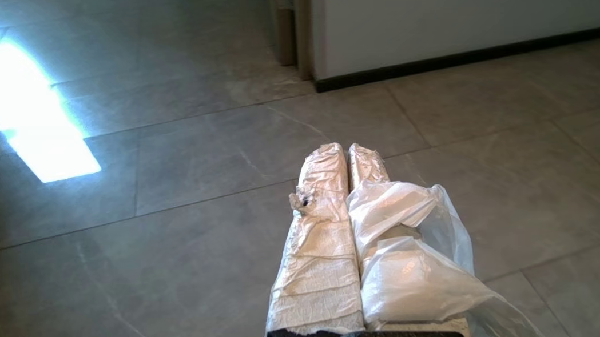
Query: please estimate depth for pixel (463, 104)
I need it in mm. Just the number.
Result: 1200
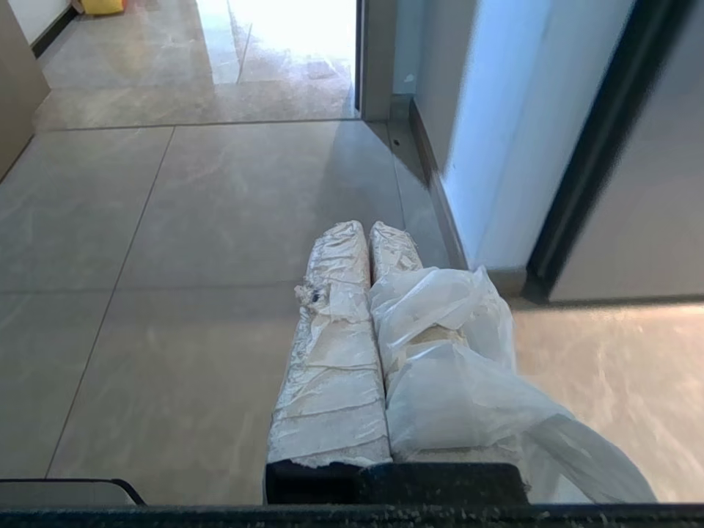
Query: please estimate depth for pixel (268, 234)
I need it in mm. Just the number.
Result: 1067
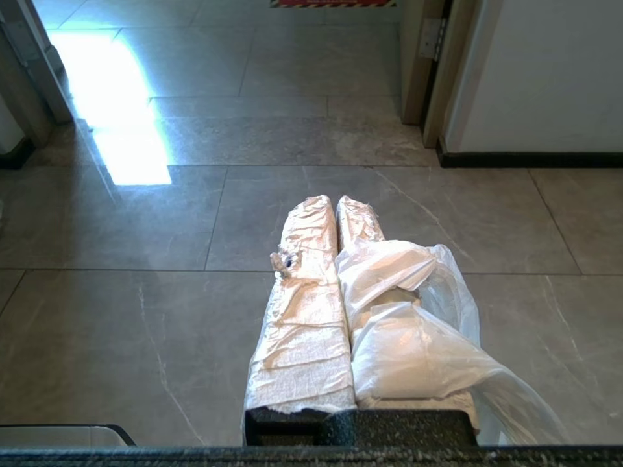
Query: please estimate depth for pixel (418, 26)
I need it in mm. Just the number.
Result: 1143
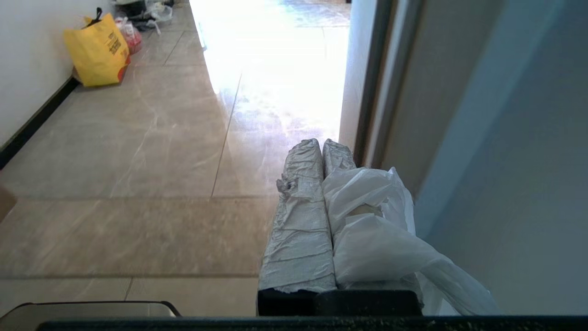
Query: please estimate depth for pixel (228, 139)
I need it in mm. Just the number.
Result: 1112
